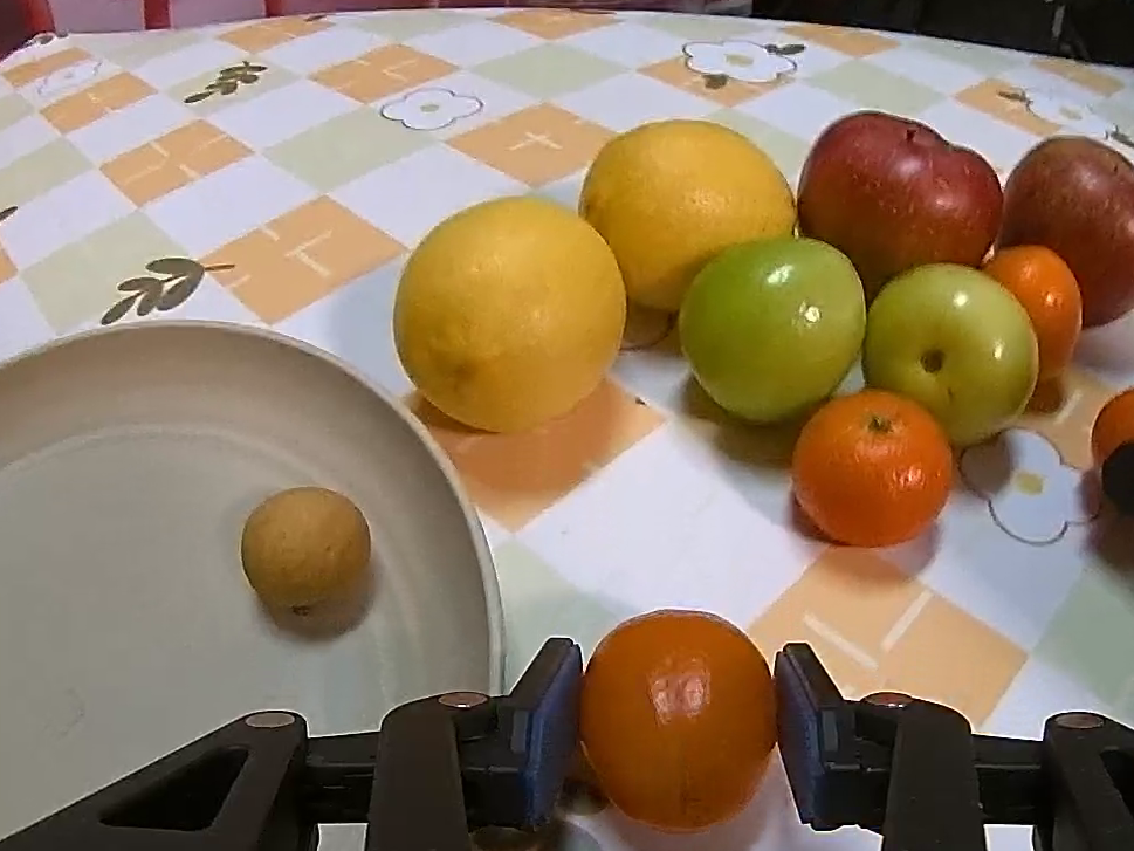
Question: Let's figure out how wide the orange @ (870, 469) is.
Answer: around 38 mm

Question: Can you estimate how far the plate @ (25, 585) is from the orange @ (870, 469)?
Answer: around 206 mm

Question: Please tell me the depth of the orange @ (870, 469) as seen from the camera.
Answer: around 193 mm

